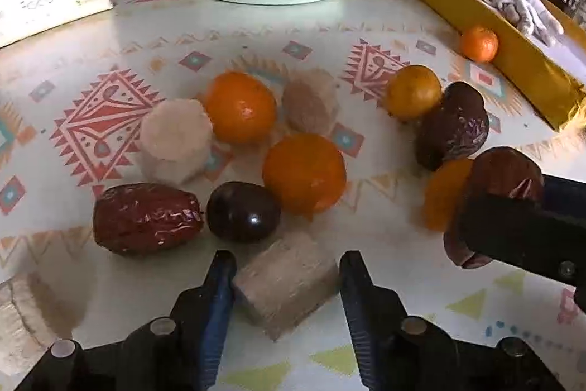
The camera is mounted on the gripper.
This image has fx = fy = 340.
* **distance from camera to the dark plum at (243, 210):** 11.9 cm
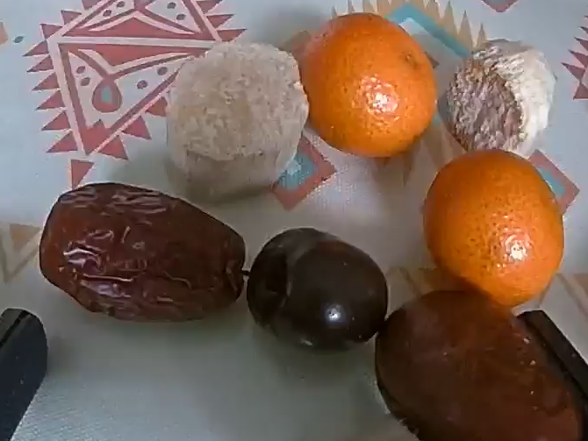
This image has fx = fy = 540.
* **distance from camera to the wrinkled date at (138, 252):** 10.0 cm
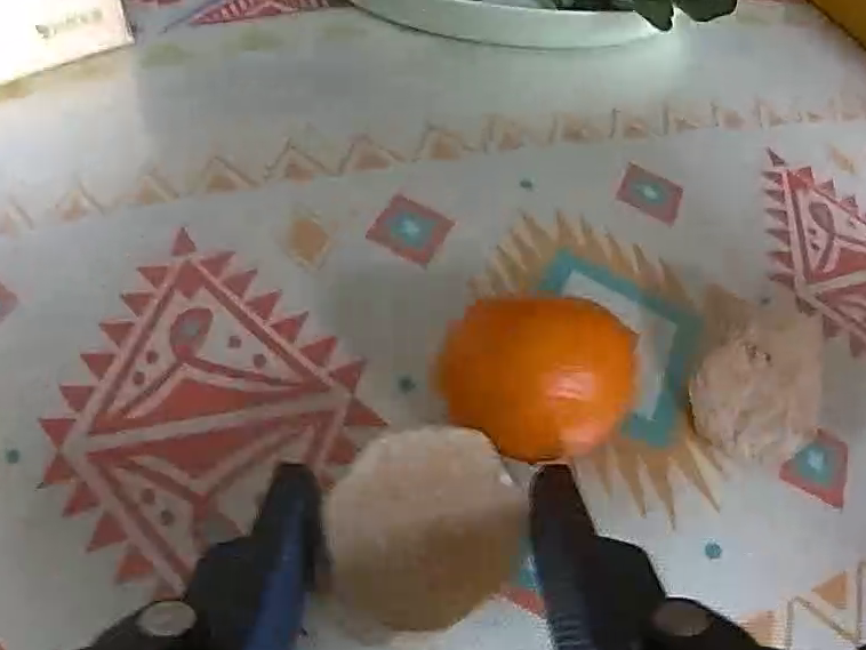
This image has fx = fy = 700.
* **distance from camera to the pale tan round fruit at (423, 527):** 10.8 cm
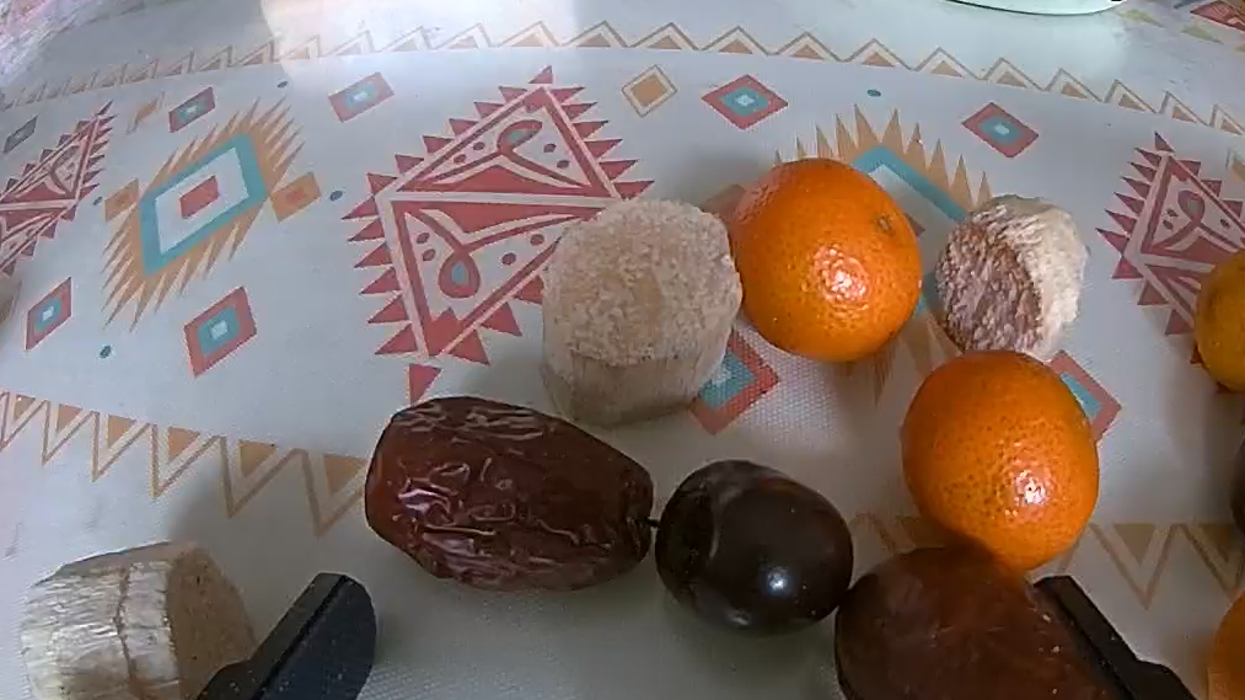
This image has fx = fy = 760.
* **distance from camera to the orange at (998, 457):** 9.8 cm
